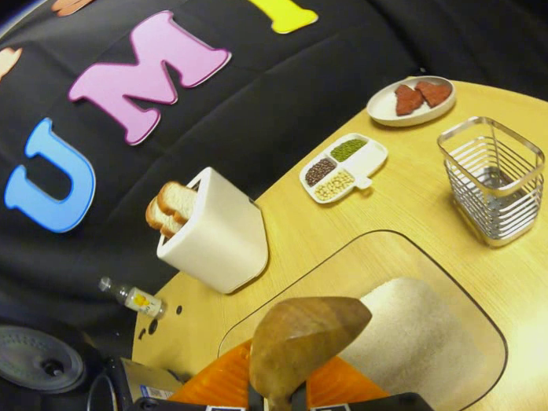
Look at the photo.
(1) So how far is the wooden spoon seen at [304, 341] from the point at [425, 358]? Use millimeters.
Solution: Just about 171 mm.
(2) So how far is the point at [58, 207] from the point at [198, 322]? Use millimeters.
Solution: Just about 546 mm.
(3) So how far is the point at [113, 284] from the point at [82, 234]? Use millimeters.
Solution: Just about 224 mm.
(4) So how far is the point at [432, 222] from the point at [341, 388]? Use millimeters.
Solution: Just about 257 mm.
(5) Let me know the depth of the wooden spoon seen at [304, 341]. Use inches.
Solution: Looks like 2.9 in.
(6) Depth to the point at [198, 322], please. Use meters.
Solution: Around 0.433 m.
